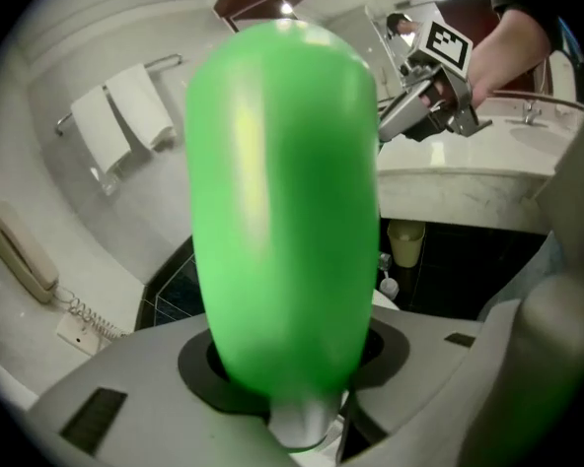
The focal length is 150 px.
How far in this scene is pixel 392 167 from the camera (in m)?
0.387

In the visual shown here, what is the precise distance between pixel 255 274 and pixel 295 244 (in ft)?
0.050

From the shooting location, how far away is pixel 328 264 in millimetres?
45

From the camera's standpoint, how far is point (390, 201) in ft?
1.567

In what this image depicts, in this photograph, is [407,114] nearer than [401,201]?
Yes

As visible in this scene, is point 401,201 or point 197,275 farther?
point 197,275

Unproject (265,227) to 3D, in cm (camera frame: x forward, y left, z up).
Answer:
(4.1, 0.7, 0.2)

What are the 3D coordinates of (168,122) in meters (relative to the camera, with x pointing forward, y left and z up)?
(0.348, 0.440, 0.384)

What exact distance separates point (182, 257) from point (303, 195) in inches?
28.25

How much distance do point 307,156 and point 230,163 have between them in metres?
0.022

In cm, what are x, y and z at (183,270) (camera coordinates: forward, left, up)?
(57.0, 47.8, -17.1)

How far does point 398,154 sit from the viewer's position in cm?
42.0

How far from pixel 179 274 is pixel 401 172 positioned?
92.8 centimetres

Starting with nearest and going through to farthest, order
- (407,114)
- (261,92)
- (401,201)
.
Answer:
(261,92)
(407,114)
(401,201)

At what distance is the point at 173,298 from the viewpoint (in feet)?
1.785

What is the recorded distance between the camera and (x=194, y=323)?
0.215 feet

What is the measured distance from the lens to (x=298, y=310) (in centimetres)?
4.5

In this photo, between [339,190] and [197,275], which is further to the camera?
[197,275]

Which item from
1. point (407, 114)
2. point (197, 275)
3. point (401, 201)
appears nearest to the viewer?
point (407, 114)

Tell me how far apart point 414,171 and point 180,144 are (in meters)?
0.863

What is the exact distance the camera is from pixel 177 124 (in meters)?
0.439

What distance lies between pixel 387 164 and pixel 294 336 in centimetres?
55.2

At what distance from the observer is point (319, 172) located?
40 mm
